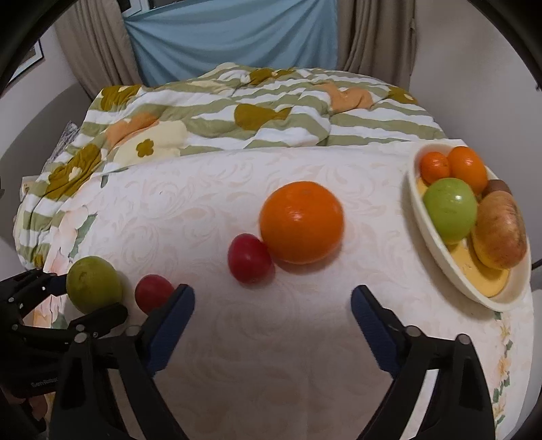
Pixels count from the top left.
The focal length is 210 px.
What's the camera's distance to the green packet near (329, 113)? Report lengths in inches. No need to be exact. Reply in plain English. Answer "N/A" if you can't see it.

N/A

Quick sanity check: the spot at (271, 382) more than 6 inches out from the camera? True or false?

False

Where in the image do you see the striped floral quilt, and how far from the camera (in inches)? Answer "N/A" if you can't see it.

(237, 112), 21 inches

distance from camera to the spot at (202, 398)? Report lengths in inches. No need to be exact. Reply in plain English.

Approximately 4 inches.

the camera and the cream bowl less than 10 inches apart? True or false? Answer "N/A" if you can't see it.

True

